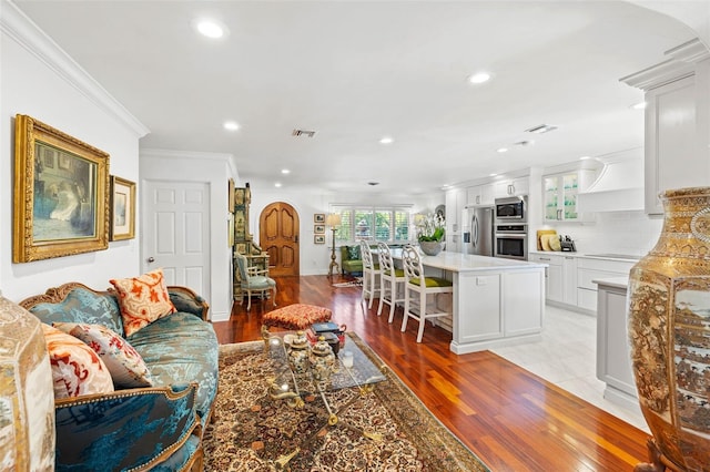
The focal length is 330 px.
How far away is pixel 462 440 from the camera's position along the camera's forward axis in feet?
6.49

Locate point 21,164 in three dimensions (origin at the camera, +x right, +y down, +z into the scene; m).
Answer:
(-1.74, -0.37, 1.73)

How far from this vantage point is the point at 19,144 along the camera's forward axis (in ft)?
5.61

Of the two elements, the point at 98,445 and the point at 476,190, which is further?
the point at 476,190

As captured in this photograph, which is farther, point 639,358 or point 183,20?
point 183,20

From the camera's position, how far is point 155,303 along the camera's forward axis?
2.62 meters

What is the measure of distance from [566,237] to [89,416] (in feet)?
20.8

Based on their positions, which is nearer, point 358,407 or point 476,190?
point 358,407

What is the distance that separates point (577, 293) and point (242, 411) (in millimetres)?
4835

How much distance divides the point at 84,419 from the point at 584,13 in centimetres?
263

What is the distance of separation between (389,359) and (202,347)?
1739 millimetres

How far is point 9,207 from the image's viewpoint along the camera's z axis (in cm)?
169

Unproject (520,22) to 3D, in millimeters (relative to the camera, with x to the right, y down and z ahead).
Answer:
(821, -1057, 1638)

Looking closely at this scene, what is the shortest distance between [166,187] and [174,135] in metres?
0.98

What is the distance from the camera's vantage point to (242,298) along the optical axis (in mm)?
5684

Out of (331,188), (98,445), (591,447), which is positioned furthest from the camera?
(331,188)

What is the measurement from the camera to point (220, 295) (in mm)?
4551

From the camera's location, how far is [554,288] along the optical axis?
526 cm

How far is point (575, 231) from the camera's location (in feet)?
18.1

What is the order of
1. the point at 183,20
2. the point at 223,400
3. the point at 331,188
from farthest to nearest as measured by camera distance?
1. the point at 331,188
2. the point at 223,400
3. the point at 183,20

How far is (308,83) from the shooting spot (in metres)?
2.33

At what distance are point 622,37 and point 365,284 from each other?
4452 mm

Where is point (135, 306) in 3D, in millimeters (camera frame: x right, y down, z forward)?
(-1646, 529, 2486)
